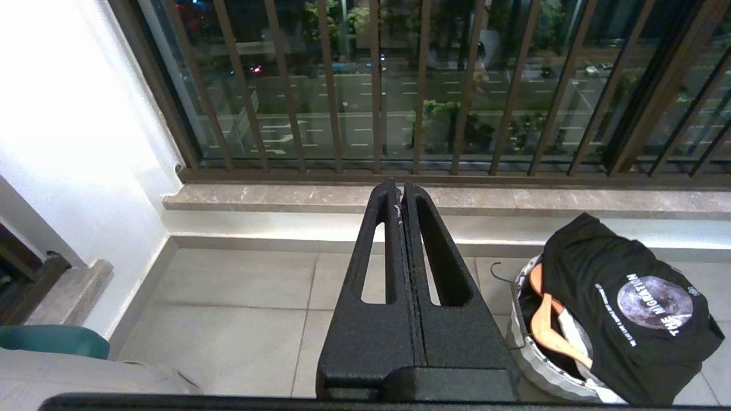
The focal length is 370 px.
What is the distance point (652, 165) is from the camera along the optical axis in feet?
3.849

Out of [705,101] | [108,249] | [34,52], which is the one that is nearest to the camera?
[34,52]

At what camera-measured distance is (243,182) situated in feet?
4.239

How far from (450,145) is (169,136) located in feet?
2.976

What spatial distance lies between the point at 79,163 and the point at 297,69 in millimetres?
655

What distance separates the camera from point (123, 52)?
1016 mm

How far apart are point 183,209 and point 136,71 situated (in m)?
0.455

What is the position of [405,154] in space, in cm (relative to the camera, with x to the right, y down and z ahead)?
(12.7, -17.2, 122.0)

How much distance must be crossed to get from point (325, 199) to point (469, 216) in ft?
1.572

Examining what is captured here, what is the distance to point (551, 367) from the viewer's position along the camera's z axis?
0.800 meters

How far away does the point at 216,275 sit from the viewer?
1373 millimetres

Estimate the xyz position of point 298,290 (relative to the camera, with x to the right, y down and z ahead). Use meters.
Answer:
(-0.237, 0.291, 1.318)

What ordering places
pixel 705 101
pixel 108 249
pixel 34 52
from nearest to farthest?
pixel 34 52
pixel 705 101
pixel 108 249

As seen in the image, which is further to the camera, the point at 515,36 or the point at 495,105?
the point at 495,105

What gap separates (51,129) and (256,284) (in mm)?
738

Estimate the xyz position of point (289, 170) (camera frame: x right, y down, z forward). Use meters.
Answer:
(-0.258, -0.125, 1.266)

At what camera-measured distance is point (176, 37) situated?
984mm

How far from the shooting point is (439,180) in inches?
48.40

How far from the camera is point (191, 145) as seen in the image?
4.132ft

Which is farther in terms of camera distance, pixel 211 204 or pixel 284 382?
pixel 211 204

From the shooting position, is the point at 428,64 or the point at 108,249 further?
the point at 108,249

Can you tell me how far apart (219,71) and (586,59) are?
0.985 metres

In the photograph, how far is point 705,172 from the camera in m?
1.159
